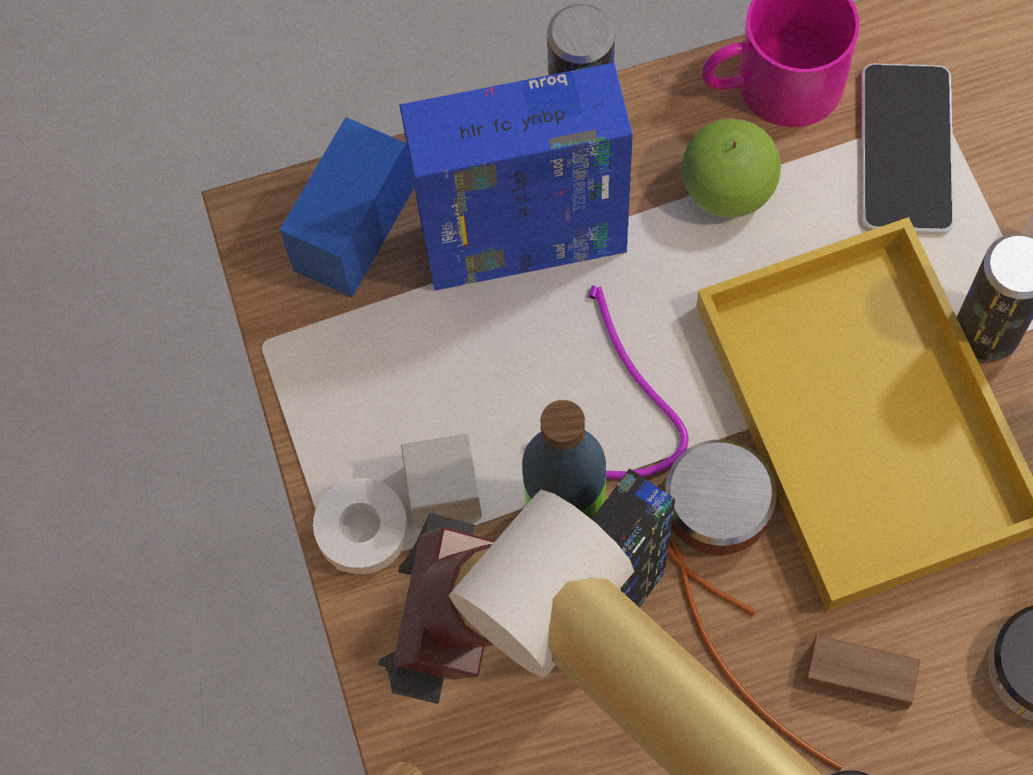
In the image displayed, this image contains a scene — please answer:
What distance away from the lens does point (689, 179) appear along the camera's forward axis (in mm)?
1595

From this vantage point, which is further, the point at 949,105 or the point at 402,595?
the point at 949,105

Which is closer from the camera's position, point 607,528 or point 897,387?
point 607,528

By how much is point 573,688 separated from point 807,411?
0.287m

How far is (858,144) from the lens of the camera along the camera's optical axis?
1.656m

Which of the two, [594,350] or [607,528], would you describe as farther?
[594,350]

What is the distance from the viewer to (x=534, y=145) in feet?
4.705

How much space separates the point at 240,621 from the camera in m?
2.416

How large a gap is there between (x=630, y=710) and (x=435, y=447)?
476mm

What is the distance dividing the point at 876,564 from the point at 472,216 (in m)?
0.407

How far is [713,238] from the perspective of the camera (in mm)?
1630

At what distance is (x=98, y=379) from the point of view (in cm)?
253.2

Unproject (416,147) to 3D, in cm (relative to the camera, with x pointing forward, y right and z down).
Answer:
(143.7, -7.2, -17.3)

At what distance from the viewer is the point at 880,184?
5.358 ft

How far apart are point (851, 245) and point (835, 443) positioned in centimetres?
15.9

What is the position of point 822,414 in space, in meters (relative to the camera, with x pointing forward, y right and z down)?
(1.571, 0.241, 0.021)

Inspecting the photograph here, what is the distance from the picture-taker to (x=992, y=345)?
1.550 metres
